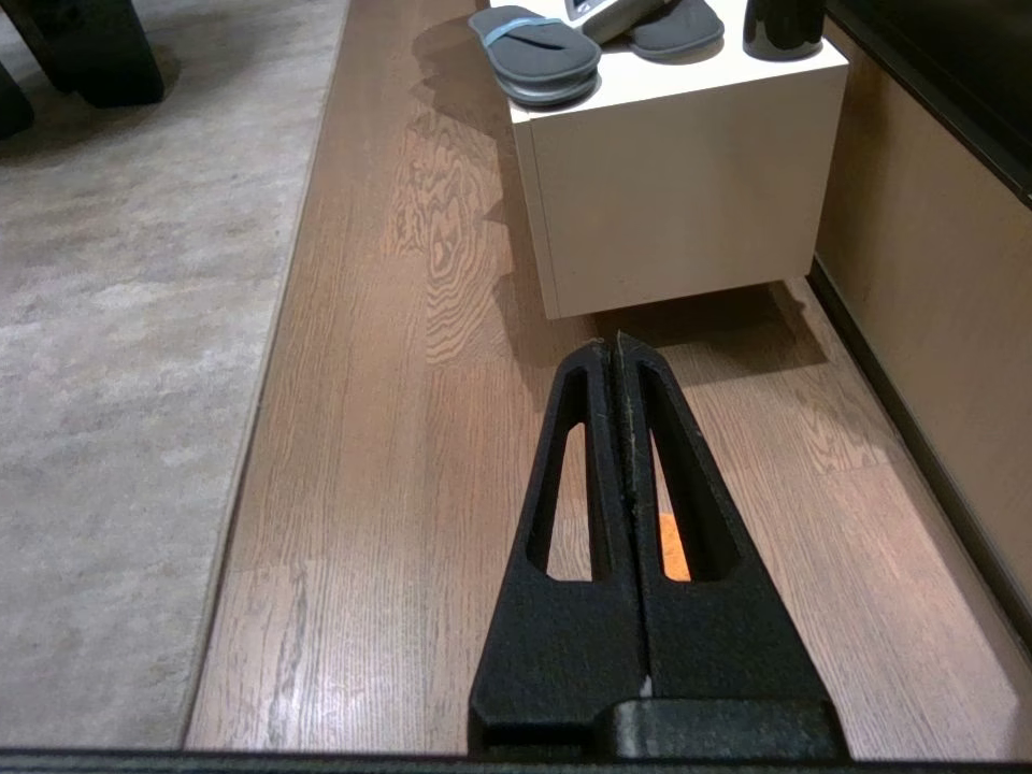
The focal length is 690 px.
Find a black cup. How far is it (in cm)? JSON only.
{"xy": [793, 33], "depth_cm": 78.8}
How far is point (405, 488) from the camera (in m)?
0.940
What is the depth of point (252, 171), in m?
1.601
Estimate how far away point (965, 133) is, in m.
0.692
